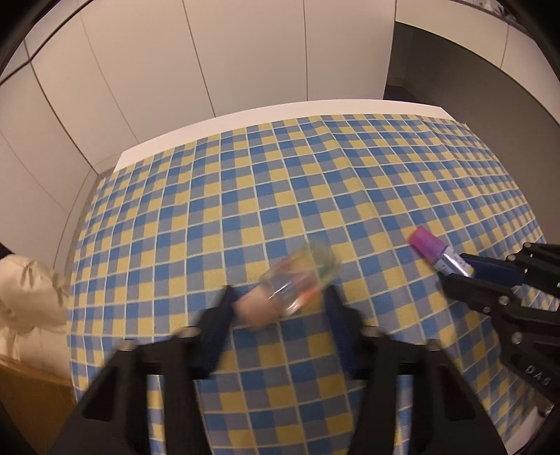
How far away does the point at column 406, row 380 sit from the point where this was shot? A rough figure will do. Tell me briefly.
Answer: I'd estimate 4 inches.
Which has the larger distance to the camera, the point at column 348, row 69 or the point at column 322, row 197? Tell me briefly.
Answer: The point at column 348, row 69, I'd say.
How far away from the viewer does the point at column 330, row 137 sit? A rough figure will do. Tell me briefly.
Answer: I'd estimate 8 inches.
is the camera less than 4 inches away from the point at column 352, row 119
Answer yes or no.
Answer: no
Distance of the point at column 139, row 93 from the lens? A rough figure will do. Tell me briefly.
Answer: 27 inches from the camera.
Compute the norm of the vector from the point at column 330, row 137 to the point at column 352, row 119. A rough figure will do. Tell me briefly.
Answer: That's roughly 2 inches.
